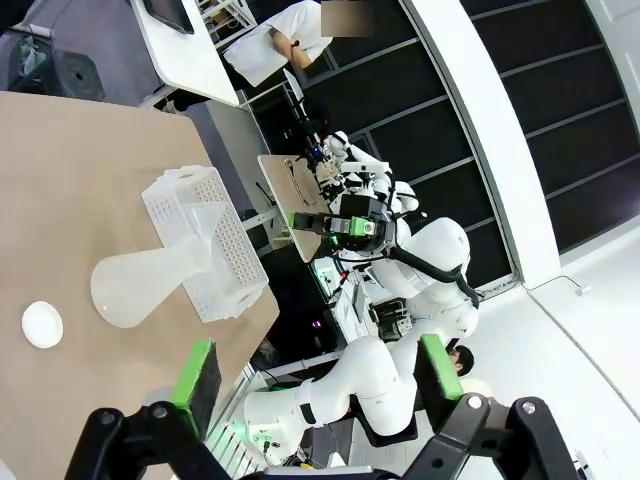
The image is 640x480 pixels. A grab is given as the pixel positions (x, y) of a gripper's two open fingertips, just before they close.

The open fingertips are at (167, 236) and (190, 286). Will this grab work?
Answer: Yes

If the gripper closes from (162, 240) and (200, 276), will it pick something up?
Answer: Yes

